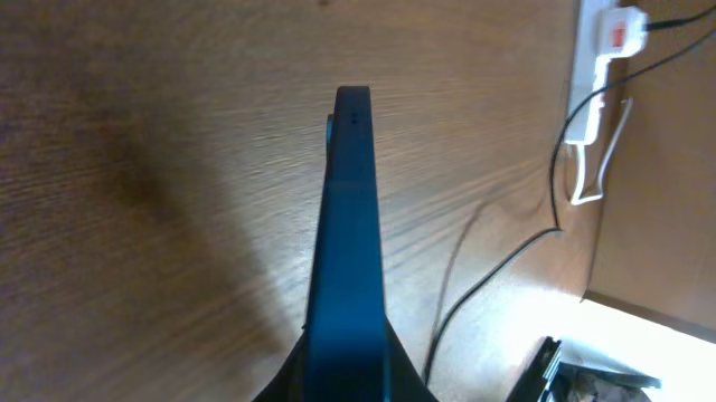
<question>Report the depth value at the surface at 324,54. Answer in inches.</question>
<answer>6.2 in</answer>
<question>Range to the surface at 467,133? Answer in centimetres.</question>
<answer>26.4 cm</answer>
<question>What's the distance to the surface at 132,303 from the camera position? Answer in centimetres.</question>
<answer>11.7 cm</answer>
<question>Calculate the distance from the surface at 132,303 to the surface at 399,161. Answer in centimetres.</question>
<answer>14.6 cm</answer>
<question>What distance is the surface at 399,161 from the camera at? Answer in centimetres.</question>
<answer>21.0 cm</answer>
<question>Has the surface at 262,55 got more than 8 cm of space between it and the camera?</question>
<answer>yep</answer>
